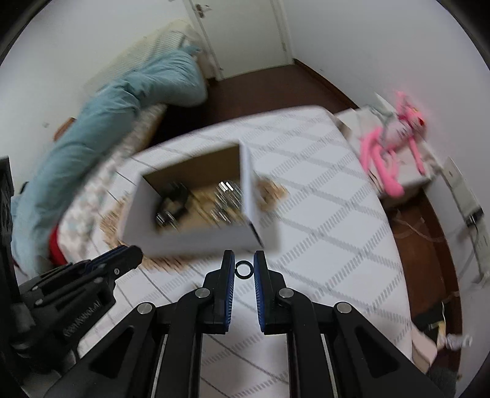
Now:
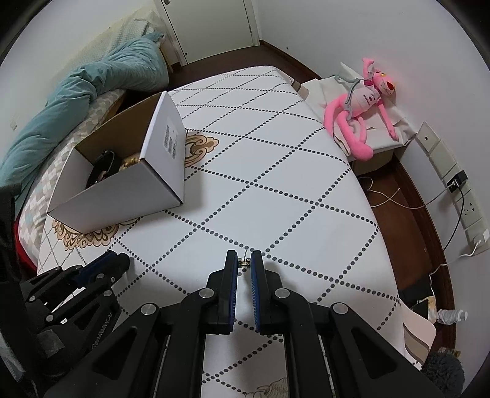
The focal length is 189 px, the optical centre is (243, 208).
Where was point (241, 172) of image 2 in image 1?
[307, 220]
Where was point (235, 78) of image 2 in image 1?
[290, 119]
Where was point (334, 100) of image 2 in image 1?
[370, 134]
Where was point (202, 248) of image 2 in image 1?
hidden
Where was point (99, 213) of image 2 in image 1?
[178, 245]
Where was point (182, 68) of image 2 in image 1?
[218, 83]
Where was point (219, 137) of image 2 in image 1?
[285, 183]
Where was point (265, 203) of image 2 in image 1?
[326, 249]
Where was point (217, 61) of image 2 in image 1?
[253, 79]
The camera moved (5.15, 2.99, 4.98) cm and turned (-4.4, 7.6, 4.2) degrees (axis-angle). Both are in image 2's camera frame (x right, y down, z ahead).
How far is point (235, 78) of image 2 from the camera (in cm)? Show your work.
Match in image 1: (290, 119)
Lens distortion: too large to triangulate
Depth ≈ 29.3 cm
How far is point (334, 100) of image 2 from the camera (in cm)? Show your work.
Match in image 1: (370, 134)
Lens distortion: too large to triangulate
Depth ≈ 54.4 cm
